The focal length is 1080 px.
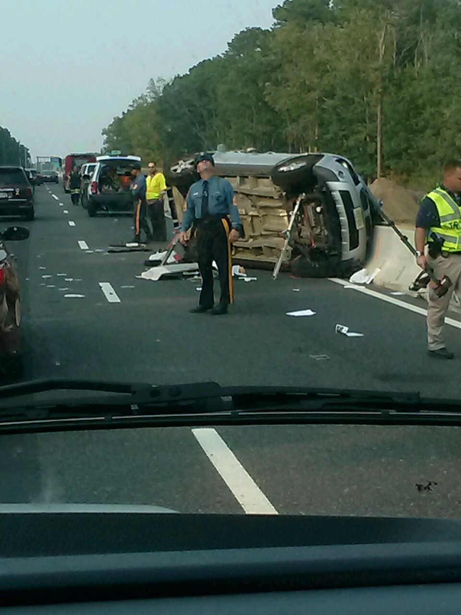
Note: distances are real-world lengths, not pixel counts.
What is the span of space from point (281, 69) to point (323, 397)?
52128 millimetres

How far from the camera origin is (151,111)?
25031mm

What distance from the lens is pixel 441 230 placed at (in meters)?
9.42

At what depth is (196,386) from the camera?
9.92ft

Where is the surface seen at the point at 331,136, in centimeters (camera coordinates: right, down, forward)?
(516, -873, 5516)

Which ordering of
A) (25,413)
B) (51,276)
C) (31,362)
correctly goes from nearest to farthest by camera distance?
(25,413), (31,362), (51,276)

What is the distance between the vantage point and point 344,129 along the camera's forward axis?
181 ft

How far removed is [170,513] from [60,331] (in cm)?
931

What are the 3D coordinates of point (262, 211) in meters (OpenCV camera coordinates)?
(0.52, -1.57, 17.70)

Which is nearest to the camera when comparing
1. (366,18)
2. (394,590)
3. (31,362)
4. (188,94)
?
(394,590)

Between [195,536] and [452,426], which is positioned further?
[452,426]

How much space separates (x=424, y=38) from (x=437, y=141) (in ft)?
35.5

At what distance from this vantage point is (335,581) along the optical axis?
5.55 feet

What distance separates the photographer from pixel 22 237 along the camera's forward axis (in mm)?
9383

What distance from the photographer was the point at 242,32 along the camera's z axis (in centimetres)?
5103

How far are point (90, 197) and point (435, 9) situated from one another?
40.2 m

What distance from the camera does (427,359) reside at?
9625 mm

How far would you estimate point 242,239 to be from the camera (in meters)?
18.0

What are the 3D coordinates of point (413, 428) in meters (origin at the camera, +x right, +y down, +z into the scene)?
(0.51, 0.34, 3.04)

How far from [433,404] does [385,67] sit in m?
50.1

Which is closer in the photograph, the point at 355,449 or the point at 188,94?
the point at 355,449

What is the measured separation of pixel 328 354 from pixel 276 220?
792cm

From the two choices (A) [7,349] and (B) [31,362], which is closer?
(A) [7,349]
